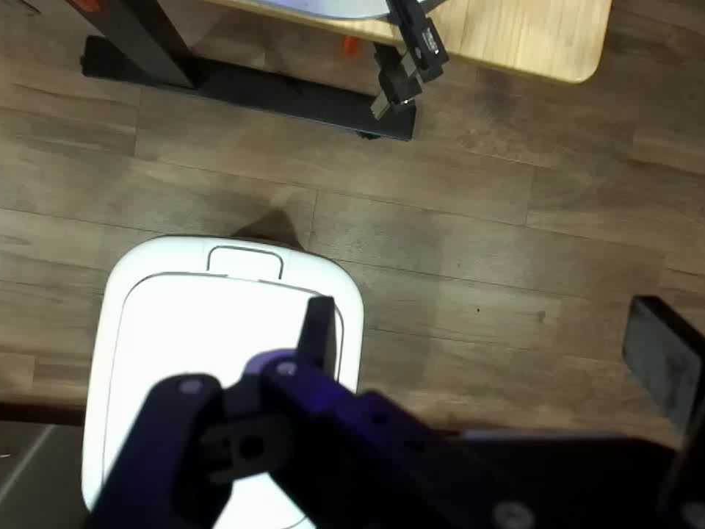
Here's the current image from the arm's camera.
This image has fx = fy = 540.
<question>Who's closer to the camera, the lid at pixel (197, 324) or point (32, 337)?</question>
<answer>the lid at pixel (197, 324)</answer>
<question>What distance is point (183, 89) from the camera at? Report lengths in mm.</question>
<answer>1128 millimeters</answer>
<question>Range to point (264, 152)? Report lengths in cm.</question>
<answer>122.1 centimeters</answer>
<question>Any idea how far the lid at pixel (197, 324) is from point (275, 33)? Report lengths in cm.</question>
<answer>78.9 centimeters</answer>
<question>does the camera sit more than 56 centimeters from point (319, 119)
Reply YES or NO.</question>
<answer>YES</answer>
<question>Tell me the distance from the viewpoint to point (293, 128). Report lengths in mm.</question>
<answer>1220 millimeters</answer>
